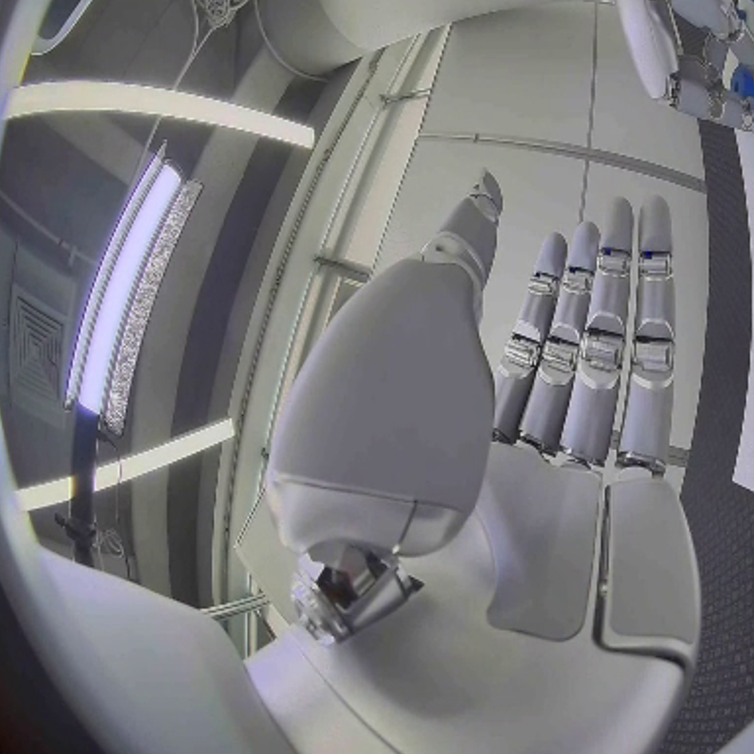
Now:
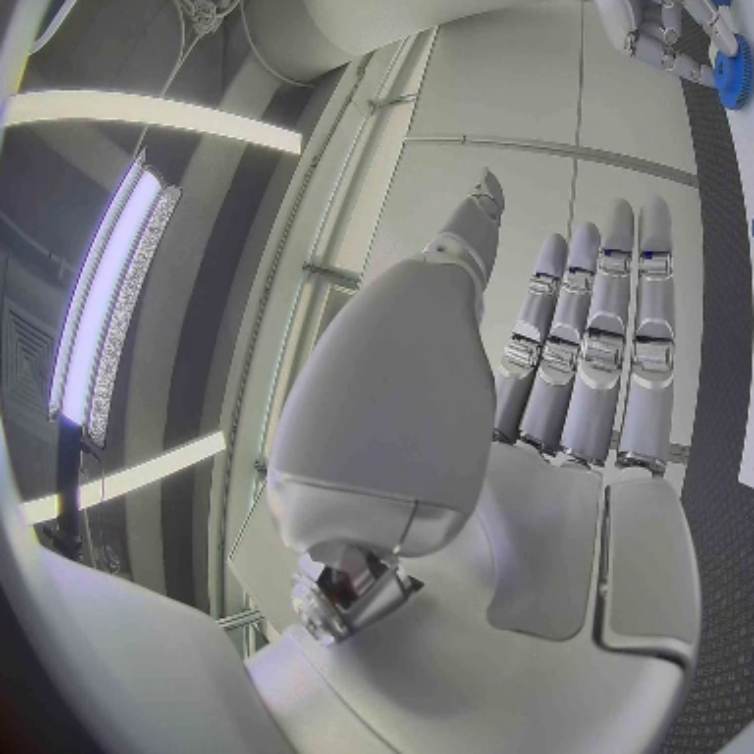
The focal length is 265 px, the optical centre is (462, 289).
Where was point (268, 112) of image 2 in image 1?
[280, 106]
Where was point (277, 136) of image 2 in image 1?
[290, 130]
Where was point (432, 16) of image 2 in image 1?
[446, 14]
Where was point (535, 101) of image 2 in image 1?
[546, 101]
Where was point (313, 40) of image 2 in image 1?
[326, 34]
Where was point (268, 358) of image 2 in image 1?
[277, 347]
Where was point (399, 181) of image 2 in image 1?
[411, 177]
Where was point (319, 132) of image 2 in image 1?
[331, 126]
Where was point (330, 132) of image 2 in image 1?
[342, 126]
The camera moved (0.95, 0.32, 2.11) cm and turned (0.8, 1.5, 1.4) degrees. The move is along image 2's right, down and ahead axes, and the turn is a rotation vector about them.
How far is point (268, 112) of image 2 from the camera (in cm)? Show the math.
In image 1: (280, 106)
Lens distortion: too large to triangulate
Estimated depth ≈ 144.7 cm
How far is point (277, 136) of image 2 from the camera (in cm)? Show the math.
In image 1: (290, 130)
Lens distortion: too large to triangulate
Estimated depth ≈ 114.2 cm
